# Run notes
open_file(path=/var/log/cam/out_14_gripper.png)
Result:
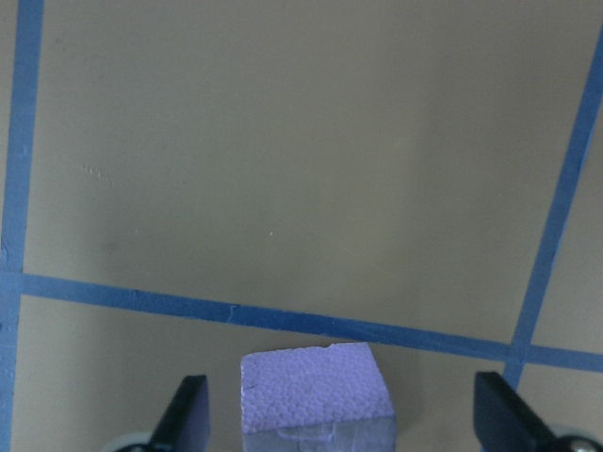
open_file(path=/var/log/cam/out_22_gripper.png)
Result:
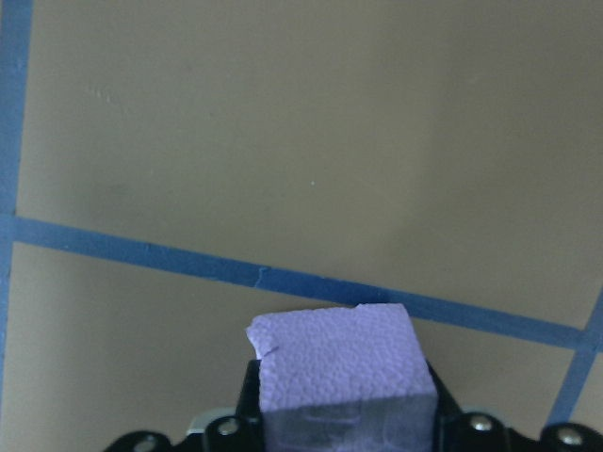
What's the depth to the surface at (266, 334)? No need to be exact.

6 inches.

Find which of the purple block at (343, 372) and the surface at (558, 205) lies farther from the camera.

The surface at (558, 205).

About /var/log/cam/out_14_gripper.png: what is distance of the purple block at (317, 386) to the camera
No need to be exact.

7 inches.

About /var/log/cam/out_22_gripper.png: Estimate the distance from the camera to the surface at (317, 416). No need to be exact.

5 inches.

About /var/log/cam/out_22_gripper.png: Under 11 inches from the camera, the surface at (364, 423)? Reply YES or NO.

YES.

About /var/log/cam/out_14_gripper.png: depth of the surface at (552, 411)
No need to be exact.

9 inches.

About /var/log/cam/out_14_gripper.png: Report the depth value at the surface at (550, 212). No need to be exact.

8 inches.

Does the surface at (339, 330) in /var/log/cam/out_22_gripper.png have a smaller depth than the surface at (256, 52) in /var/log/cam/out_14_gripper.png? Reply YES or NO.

YES.

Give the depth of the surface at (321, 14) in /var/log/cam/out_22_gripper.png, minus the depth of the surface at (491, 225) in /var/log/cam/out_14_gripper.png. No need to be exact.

-2 inches.

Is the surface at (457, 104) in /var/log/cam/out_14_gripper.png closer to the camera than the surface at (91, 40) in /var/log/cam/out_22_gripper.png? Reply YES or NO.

NO.

